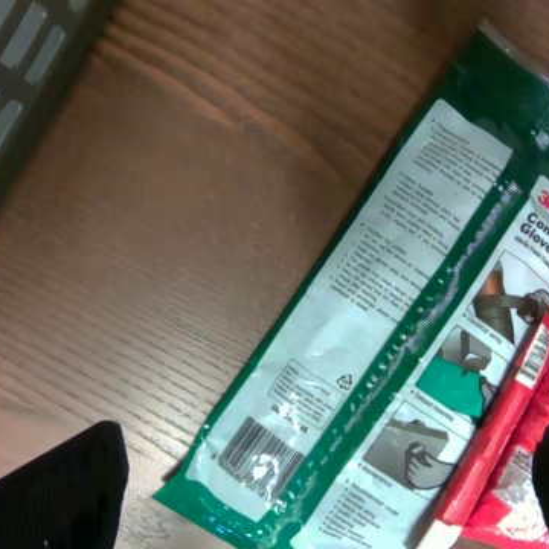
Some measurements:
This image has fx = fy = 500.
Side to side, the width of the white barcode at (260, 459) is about 3.7 centimeters.
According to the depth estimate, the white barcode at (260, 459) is 25.9 centimeters from the camera.
